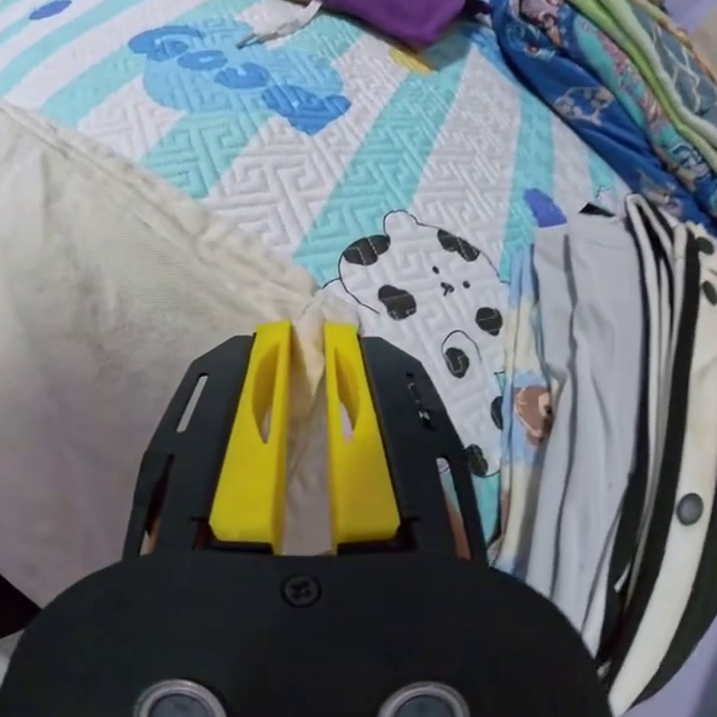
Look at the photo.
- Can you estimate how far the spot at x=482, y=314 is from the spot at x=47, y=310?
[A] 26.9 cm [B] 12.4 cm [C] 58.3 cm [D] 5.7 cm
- A
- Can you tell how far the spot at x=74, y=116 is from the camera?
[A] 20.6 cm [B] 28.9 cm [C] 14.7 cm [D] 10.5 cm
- C
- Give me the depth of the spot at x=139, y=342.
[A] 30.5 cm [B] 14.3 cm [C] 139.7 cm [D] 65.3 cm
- B
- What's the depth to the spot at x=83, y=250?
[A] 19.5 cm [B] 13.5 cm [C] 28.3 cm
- B
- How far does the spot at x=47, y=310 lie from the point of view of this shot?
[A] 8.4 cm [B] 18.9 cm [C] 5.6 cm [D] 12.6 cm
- D
